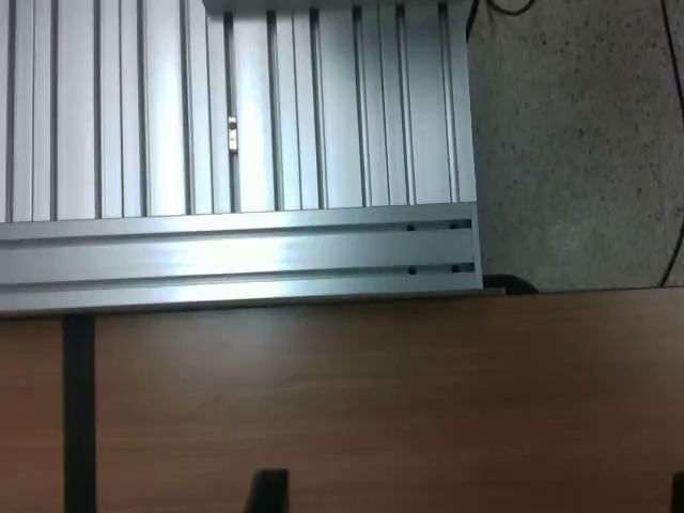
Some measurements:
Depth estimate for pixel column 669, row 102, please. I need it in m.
1.292 m
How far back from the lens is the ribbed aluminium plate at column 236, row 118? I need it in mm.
458 mm
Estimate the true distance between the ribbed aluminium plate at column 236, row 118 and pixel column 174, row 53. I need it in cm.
6.3 cm
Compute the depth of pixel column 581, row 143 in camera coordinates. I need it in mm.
1275 mm
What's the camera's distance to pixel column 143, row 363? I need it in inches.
19.3 in
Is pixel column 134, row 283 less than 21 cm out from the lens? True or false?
false
